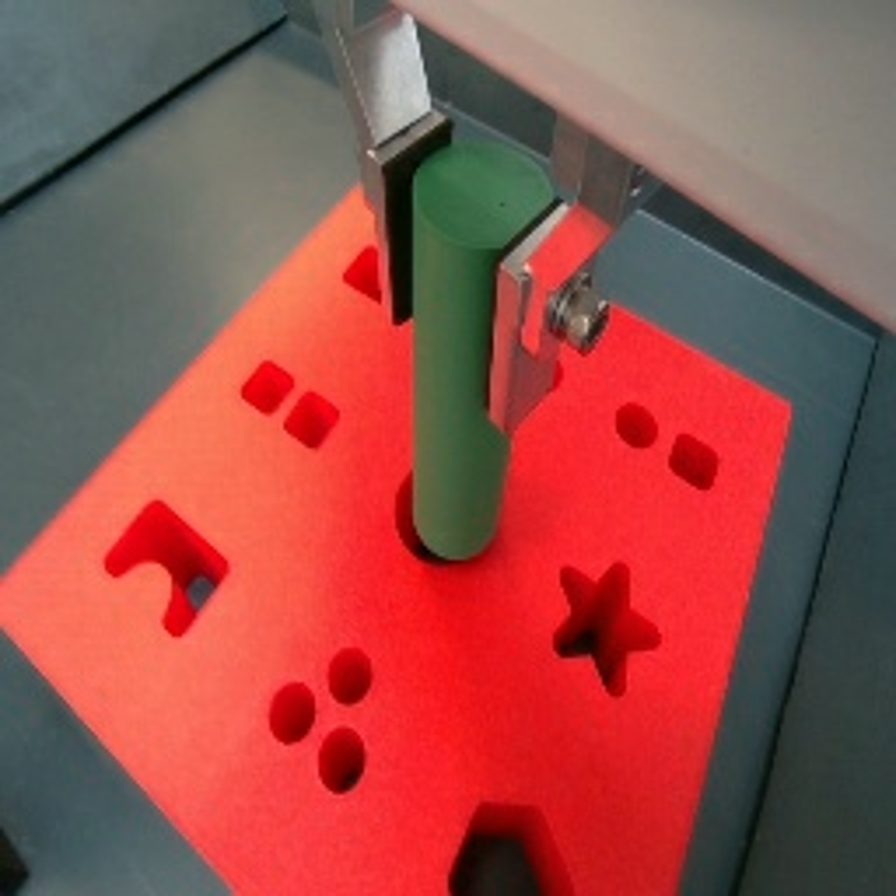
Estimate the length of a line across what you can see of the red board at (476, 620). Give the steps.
Actual span ≈ 23.4 cm
Opposite edges: (106, 462), (714, 722)
Span in the image = √((714 - 106)² + (722 - 462)²) = 661 px
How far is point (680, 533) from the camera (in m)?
0.206
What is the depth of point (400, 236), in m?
0.138
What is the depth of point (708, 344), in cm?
31.7
